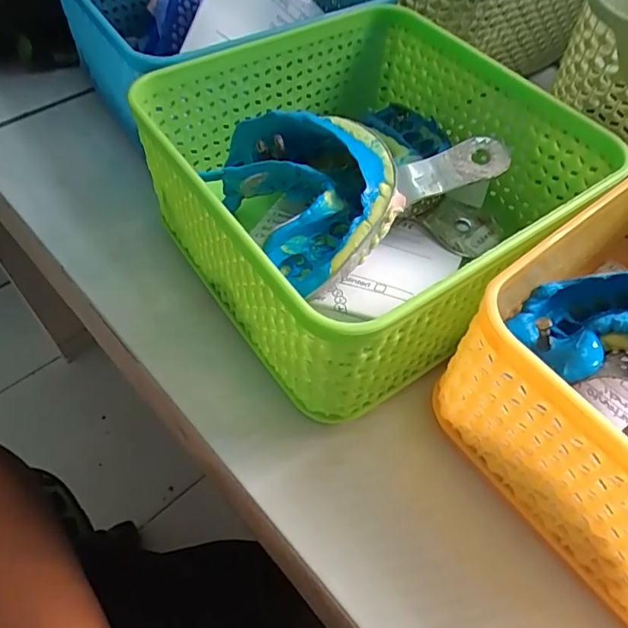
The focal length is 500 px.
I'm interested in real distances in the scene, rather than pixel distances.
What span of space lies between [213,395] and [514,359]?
4.09 inches

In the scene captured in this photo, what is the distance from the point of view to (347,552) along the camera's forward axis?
15.4 centimetres

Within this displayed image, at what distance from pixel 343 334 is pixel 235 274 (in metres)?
0.052

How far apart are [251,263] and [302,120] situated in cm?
6.8

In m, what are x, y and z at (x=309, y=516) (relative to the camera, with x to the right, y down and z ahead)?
(-0.001, 0.063, 0.160)

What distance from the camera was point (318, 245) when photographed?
176 mm

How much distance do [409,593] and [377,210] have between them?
11.6cm

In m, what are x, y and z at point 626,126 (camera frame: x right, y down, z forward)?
(0.121, -0.073, 0.194)

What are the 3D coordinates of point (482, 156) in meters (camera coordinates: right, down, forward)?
(0.064, -0.060, 0.190)

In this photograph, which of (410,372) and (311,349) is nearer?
(311,349)

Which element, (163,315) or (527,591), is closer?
(527,591)

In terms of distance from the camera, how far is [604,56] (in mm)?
185

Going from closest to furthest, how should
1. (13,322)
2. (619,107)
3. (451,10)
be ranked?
(619,107), (451,10), (13,322)

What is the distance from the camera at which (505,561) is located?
15.2 cm

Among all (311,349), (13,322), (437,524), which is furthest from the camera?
(13,322)

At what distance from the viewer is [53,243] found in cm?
21.6

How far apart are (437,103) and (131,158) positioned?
15.0 cm

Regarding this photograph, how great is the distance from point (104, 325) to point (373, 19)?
172 mm

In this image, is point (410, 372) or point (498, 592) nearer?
point (498, 592)

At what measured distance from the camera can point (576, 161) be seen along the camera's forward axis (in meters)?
0.183

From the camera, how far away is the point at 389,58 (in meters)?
0.228

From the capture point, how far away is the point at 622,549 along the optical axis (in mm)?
128

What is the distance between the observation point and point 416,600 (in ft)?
0.482
